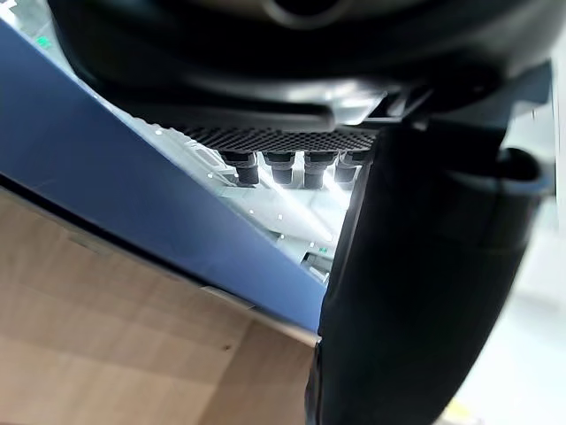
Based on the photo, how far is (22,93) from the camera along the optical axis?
0.259 ft

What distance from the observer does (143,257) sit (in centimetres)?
10.8

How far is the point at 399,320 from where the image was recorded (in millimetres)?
51

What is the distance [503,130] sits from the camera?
0.151 ft

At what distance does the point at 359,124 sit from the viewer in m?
0.058

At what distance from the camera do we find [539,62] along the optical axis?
0.138ft

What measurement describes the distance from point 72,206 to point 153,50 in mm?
73

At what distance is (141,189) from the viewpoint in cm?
10.5

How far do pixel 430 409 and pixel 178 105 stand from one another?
81 millimetres

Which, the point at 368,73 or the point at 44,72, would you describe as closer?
the point at 368,73

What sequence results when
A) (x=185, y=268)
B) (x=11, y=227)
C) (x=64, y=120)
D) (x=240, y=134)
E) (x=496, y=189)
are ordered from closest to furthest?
(x=496, y=189), (x=240, y=134), (x=64, y=120), (x=185, y=268), (x=11, y=227)

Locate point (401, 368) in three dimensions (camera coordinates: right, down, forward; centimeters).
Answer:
(2.2, 2.9, 5.4)

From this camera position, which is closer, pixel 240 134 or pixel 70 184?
pixel 240 134

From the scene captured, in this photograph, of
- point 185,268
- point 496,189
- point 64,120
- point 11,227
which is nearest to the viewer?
point 496,189

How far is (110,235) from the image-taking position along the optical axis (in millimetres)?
100

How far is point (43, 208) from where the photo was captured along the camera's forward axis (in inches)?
3.41

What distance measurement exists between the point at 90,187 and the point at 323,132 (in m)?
0.085

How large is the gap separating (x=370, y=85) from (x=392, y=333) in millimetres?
46

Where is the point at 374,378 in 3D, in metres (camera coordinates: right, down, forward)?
(0.017, 0.033, 0.057)

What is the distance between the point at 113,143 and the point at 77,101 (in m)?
0.016

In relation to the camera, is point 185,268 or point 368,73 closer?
point 368,73

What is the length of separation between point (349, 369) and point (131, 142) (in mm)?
108

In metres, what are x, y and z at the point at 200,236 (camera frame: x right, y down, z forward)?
(-0.044, 0.005, 0.124)
